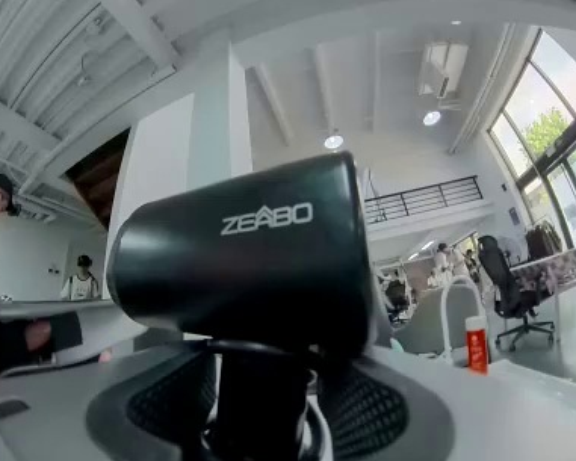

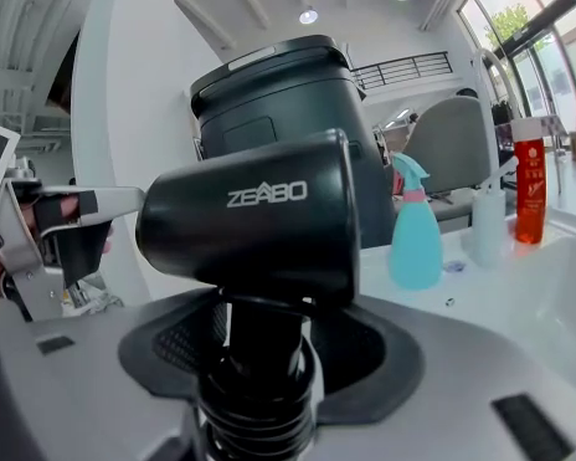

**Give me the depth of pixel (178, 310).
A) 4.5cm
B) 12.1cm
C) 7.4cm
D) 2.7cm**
C

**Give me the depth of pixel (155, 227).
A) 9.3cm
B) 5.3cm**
A

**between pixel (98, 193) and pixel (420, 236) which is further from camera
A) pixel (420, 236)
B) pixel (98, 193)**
A

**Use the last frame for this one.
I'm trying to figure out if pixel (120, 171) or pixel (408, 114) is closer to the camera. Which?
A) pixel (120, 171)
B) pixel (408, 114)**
A

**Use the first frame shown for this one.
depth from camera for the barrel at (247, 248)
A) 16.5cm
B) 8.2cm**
B

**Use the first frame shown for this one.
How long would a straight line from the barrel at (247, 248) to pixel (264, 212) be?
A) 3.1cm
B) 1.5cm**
B

